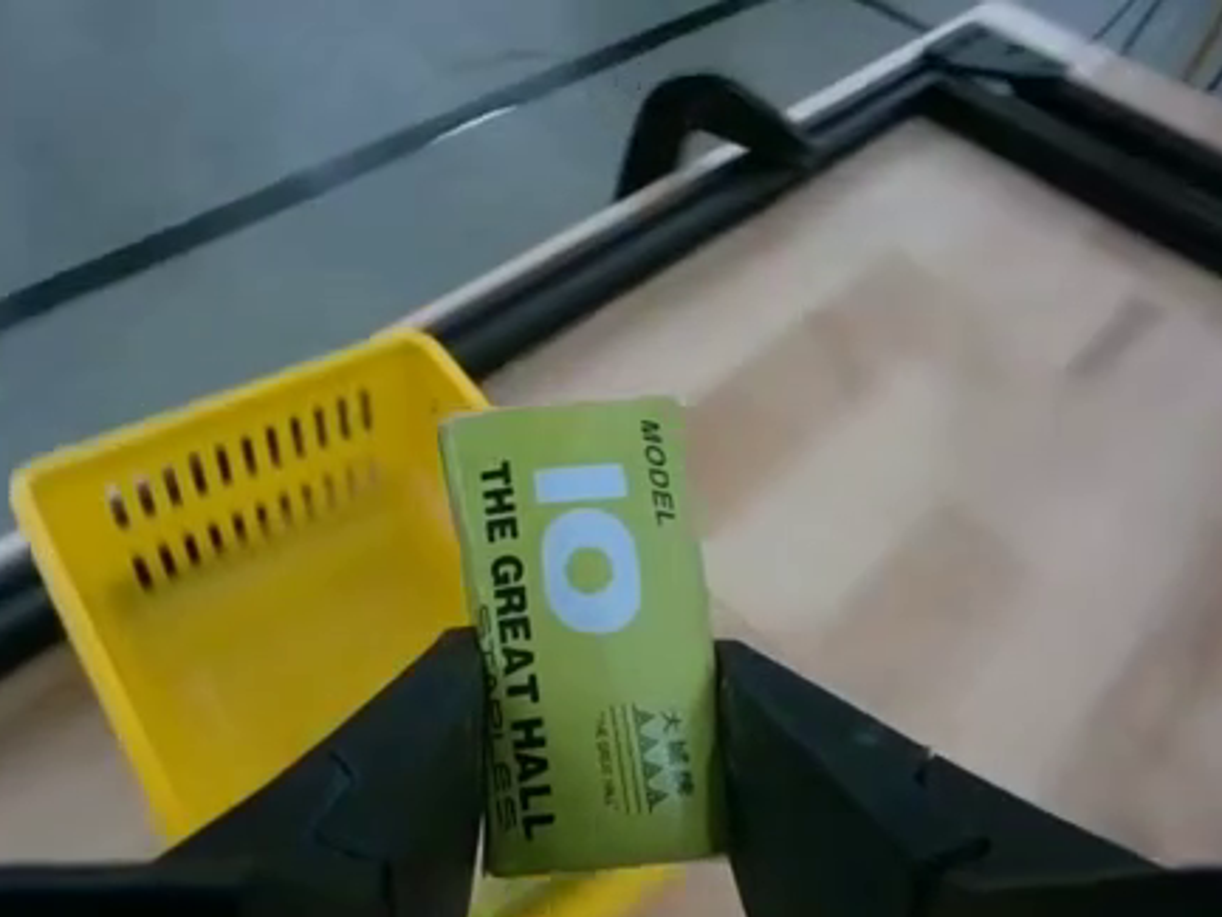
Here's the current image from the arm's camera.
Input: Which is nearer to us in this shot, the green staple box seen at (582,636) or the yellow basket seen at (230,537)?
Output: The green staple box.
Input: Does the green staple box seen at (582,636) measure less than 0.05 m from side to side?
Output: Yes.
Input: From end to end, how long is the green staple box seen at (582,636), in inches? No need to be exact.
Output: 2 in.
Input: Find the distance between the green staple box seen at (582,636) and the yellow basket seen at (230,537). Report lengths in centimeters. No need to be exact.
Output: 20 cm.
